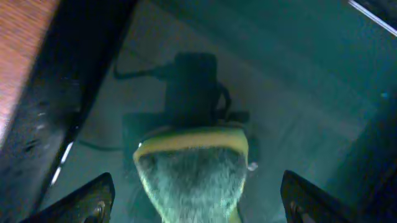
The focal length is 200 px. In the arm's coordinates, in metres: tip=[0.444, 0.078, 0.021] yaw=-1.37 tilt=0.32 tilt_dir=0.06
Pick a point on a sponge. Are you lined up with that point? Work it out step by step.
Sponge: at (193, 173)
Where the gripper would land: (196, 179)
Offset right in the picture ≈ -0.001 m
Offset up in the picture ≈ 0.003 m
Picture right, in the arm's axes = (cos(yaw), sin(yaw)) = (cos(-1.37), sin(-1.37)) = (0.199, -0.980)
Picture up, in the arm's axes = (-sin(yaw), cos(yaw)) = (0.980, 0.199)
Move = offset right × picture right + offset up × picture up = -0.001 × (0.199, -0.980) + 0.003 × (0.980, 0.199) = (0.003, 0.002) m
Goal = tip + move = (0.444, 0.078) + (0.003, 0.002) = (0.447, 0.080) m
Length of the move = √(0.003² + 0.002²) = 0.004 m
Lined up (within 0.02 m)? 0.004 < 0.02, so yes
